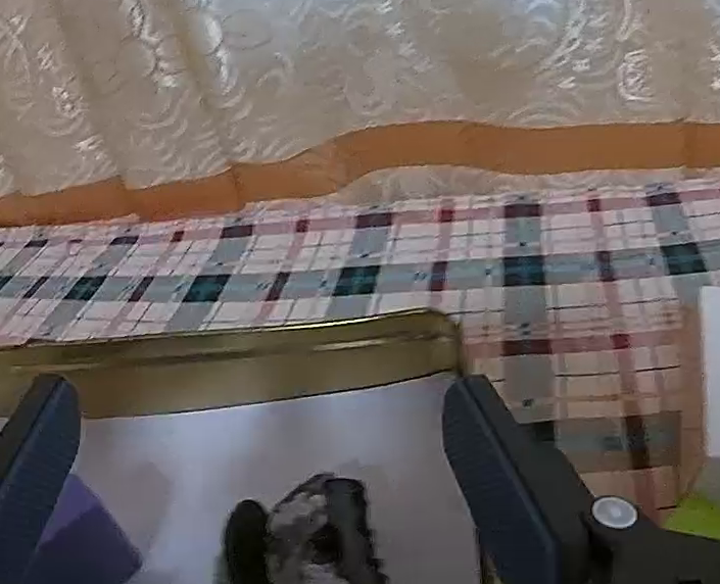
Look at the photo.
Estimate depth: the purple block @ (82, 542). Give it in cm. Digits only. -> 16.9
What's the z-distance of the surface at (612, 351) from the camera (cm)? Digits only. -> 25.0
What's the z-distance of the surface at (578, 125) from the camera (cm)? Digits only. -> 34.1
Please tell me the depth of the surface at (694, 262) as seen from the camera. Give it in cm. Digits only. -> 28.3
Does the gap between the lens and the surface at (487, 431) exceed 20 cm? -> No.
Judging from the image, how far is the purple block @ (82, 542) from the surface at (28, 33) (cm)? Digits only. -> 33.3
